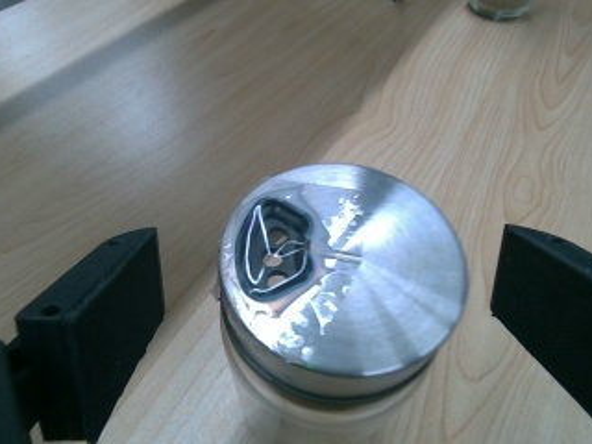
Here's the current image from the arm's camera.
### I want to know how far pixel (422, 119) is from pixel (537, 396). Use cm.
28.7

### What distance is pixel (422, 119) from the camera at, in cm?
44.0

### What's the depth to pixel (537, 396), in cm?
26.3

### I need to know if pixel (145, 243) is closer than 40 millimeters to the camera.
nope

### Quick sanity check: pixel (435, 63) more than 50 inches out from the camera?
nope

